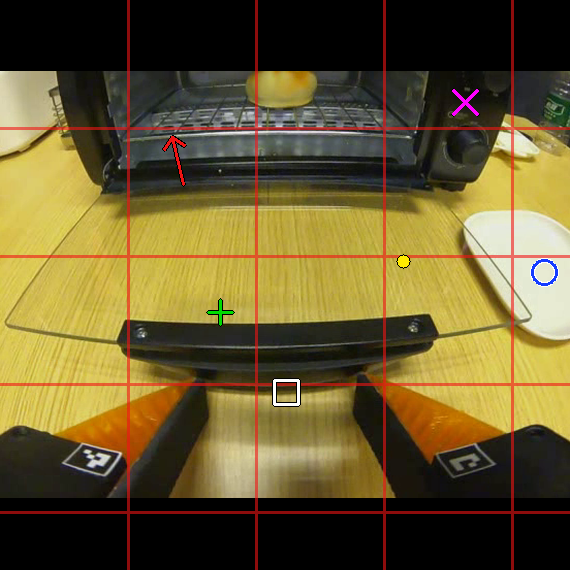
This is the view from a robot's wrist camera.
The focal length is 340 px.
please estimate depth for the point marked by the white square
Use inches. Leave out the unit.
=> 6.0
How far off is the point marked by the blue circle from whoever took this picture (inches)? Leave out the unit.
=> 7.3
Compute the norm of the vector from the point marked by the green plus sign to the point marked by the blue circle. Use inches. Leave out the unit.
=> 8.8
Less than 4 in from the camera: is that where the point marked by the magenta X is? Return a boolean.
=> false
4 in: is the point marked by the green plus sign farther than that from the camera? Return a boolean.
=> true
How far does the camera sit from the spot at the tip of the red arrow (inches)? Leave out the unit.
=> 9.0
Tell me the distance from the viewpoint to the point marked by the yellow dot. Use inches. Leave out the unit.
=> 7.9
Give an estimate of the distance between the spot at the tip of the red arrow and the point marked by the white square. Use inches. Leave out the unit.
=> 8.8
